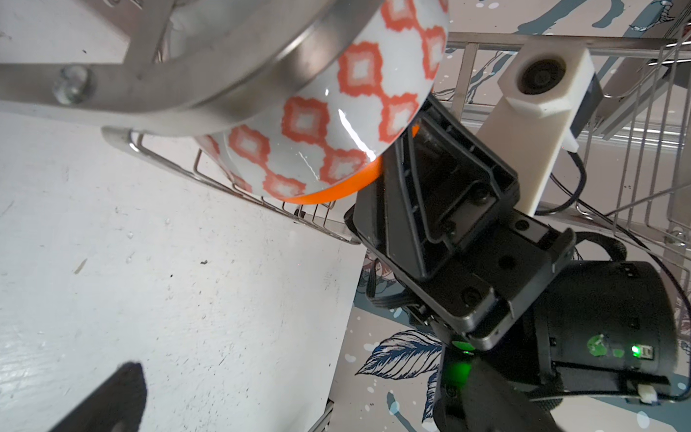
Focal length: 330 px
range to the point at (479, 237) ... 16.4 centimetres.
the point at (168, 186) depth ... 20.3 centimetres.
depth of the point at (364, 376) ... 84.3 centimetres.
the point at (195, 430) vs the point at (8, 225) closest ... The point at (8, 225).
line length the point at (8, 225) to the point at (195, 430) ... 25.2 centimetres.
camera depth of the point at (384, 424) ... 81.8 centimetres.
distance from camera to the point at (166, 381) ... 25.0 centimetres.
